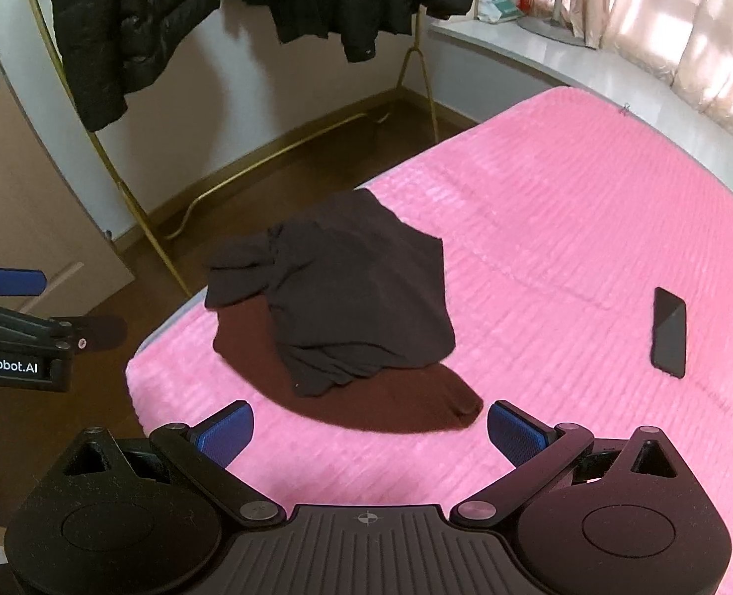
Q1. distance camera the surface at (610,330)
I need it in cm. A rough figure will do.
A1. 48 centimetres.

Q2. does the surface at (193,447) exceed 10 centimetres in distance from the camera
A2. No

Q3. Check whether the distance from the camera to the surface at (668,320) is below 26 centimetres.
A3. No

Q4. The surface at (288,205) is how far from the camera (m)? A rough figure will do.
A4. 1.31 metres from the camera.

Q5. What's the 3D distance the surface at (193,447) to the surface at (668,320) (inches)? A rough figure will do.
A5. About 27 inches.

